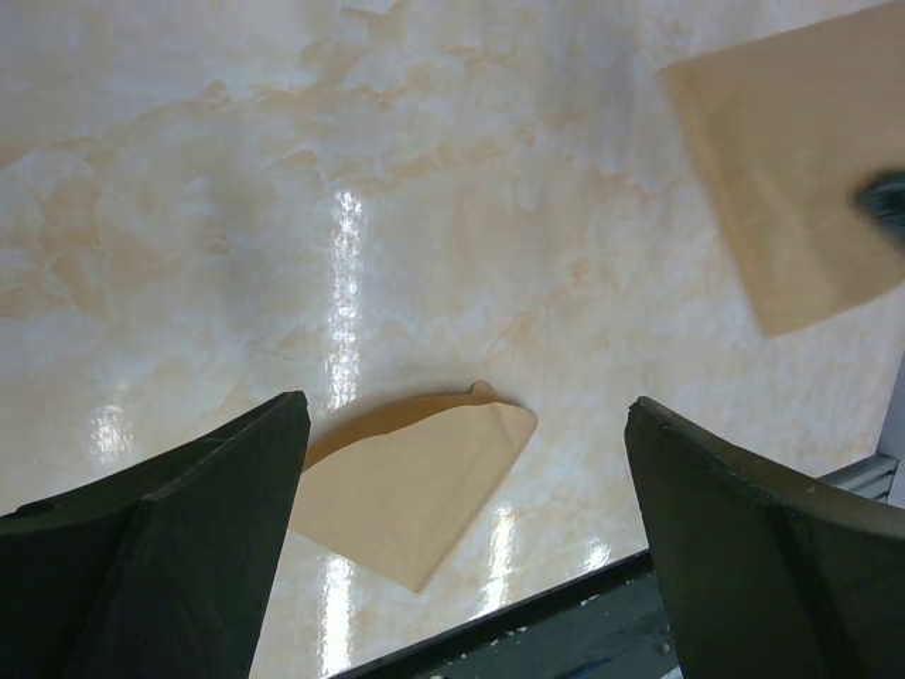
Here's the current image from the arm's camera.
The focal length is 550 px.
Compared with the fingertips, the brown paper coffee filter at <793, 116> sits off to the side by 4.4 inches right.
The brown paper coffee filter at <793, 116> lies ahead of the gripper tips, along the gripper axis, by 3.9 inches.
